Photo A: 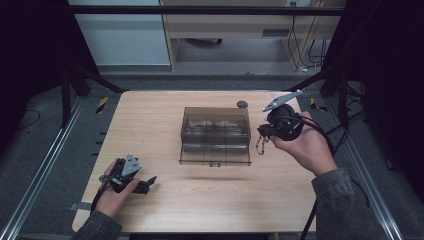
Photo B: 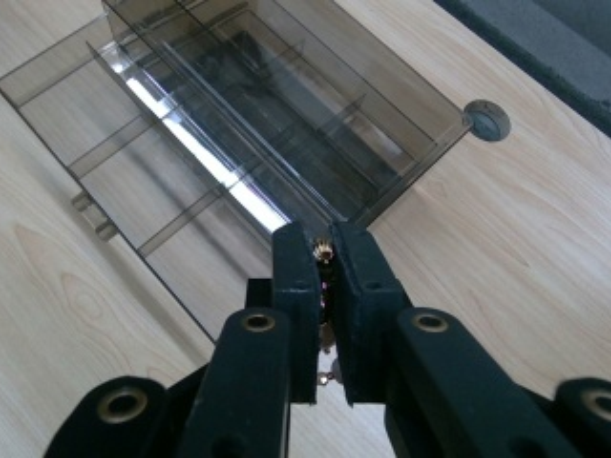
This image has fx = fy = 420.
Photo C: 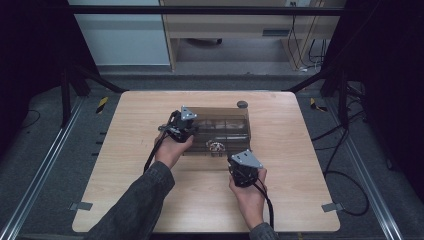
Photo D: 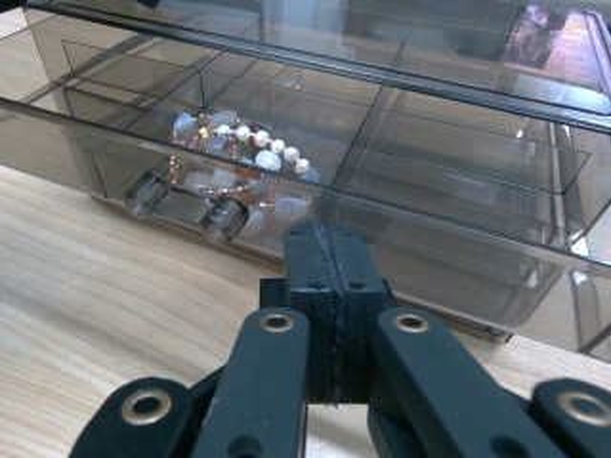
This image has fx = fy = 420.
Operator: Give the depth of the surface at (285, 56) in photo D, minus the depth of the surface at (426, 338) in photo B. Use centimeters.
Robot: 7.5 cm.
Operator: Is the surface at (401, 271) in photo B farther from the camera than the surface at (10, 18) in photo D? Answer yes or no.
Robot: No.
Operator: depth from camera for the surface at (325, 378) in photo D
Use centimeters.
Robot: Around 8.2 cm.
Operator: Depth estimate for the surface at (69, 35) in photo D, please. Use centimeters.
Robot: Around 16.9 cm.
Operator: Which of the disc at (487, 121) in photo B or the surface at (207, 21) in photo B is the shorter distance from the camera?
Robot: The surface at (207, 21) in photo B.
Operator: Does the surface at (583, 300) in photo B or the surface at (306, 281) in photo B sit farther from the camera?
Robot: The surface at (583, 300) in photo B.
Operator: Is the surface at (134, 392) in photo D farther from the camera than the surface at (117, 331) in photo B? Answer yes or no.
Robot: No.
